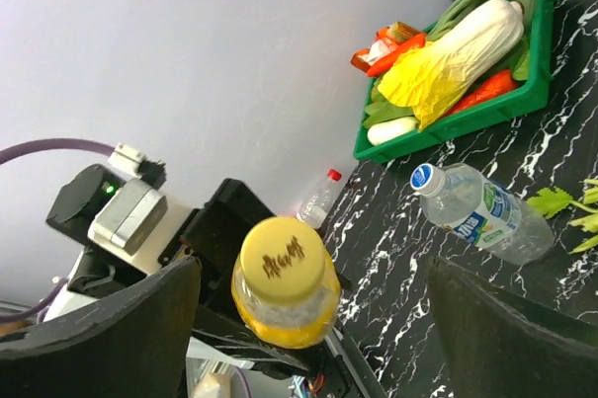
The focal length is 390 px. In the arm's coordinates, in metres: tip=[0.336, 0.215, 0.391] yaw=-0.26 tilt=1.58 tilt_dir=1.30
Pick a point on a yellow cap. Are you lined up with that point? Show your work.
Yellow cap: pixel (284, 260)
Spot straight below the gripper: (315, 265)
Offset right in the image ≈ 0.006 m (as if seen from straight overhead; perspective puts the point's pixel left of the landing spot)
Offset up in the image ≈ -0.009 m
Image right, in the arm's axes = (cos(yaw), sin(yaw)) = (cos(-0.26), sin(-0.26)) = (0.966, -0.257)
Image up, in the arm's axes = (-sin(yaw), cos(yaw)) = (0.257, 0.966)
Move = offset right × image right + offset up × image up = 0.006 × (0.966, -0.257) + (-0.009) × (0.257, 0.966) = (0.003, -0.010) m
Target = tip + move = (0.336, 0.215) + (0.003, -0.010) = (0.339, 0.205) m
Distance to move = √(0.003² + (-0.010)²) = 0.010 m
Lined up (within 0.02 m)? 0.010 < 0.02, so yes
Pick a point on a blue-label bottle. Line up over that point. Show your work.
Blue-label bottle: pixel (481, 211)
Spot straight below the gripper: (315, 265)
Offset right in the image ≈ -0.029 m (as if seen from straight overhead; perspective puts the point's pixel right of the landing spot)
Offset up in the image ≈ 0.171 m
Image right, in the arm's axes = (cos(yaw), sin(yaw)) = (cos(-0.26), sin(-0.26)) = (0.966, -0.257)
Image up, in the arm's axes = (-sin(yaw), cos(yaw)) = (0.257, 0.966)
Move = offset right × image right + offset up × image up = -0.029 × (0.966, -0.257) + 0.171 × (0.257, 0.966) = (0.016, 0.173) m
Target = tip + move = (0.336, 0.215) + (0.016, 0.173) = (0.352, 0.388) m
Distance to move = √(0.016² + 0.173²) = 0.174 m
Lined up before moving (within 0.02 m)? 0.174 ≥ 0.02, so no
